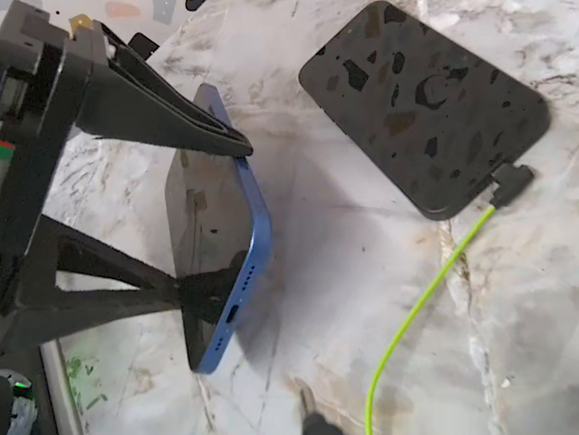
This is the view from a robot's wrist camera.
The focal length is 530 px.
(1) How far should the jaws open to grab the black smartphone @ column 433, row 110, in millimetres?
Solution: Just about 70 millimetres.
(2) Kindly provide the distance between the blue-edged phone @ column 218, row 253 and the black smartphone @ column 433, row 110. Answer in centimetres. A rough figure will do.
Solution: Straight line: 12 centimetres.
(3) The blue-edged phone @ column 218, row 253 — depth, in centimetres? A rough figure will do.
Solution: The depth is 22 centimetres.
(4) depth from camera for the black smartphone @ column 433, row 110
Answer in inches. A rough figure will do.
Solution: 10 inches or so.
